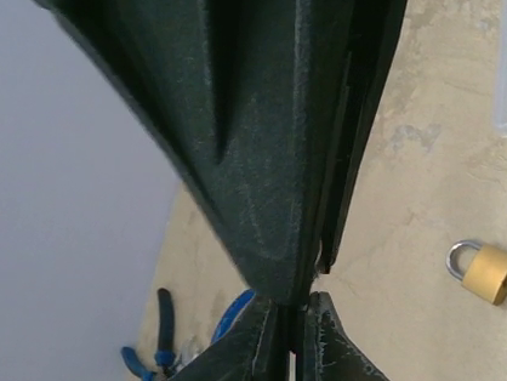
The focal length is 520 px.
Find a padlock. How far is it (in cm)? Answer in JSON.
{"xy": [486, 278], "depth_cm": 37.0}
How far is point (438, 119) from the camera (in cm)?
47.0
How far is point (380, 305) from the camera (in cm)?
44.8
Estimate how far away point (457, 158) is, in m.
0.44
